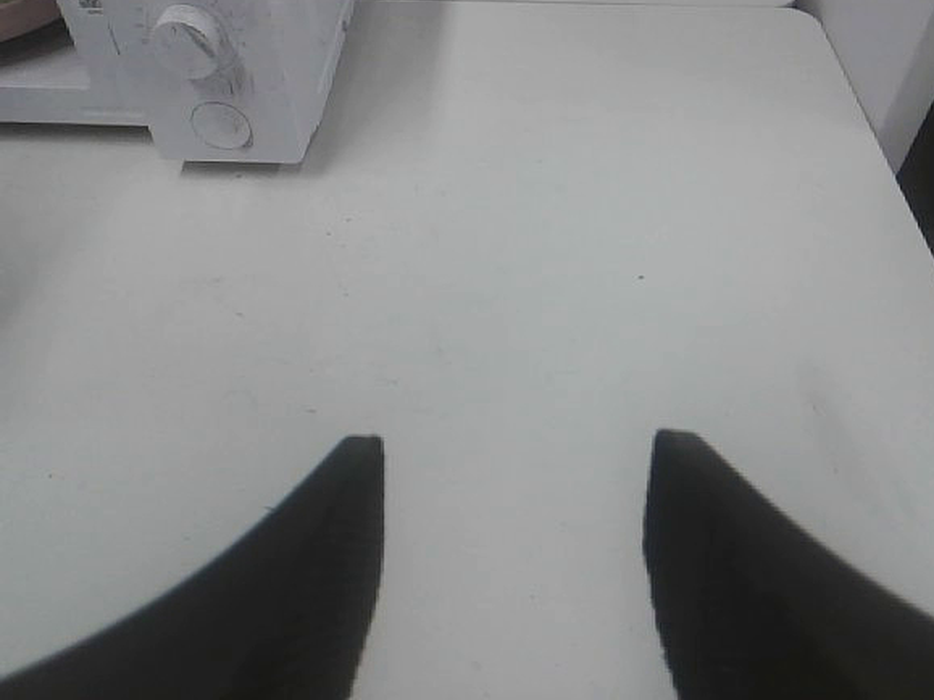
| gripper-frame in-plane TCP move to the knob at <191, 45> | 0.17 metres left; 0.03 metres up. |
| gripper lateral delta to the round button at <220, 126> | 0.18 metres left. |
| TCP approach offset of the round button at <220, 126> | 0.41 metres. |
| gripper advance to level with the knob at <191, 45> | 0.36 metres. |
